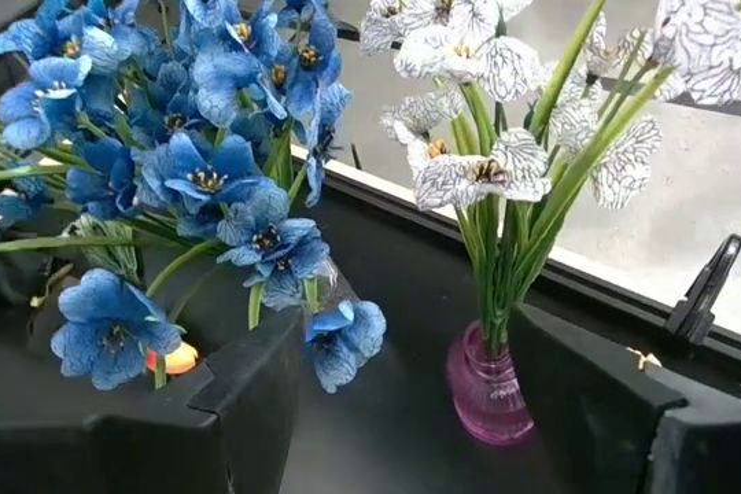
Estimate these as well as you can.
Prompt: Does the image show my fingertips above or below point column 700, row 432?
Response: The fingertips appear above point column 700, row 432 in the image.

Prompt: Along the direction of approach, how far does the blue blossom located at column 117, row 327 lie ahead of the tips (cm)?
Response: The blue blossom located at column 117, row 327 lies ahead of the gripper tips, along the gripper axis, by 2.4 cm.

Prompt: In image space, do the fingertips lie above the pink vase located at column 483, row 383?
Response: Yes.

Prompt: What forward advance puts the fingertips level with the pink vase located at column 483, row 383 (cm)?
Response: In the gripper's forward direction, the gap from the tips to the pink vase located at column 483, row 383 measures 12.5 cm.

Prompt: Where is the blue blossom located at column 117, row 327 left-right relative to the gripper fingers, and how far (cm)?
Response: The side-to-side move that centers the gripper on the blue blossom located at column 117, row 327 is 9.0 cm left.

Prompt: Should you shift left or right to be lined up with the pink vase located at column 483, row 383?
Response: To grasp the pink vase located at column 483, row 383, the jaws have to slide right.

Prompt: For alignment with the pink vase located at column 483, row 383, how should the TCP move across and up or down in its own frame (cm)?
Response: In the gripper's own frame, pointing the fingers straight at the pink vase located at column 483, row 383 calls for a shift of 5.5 cm right and 11.4 cm down.

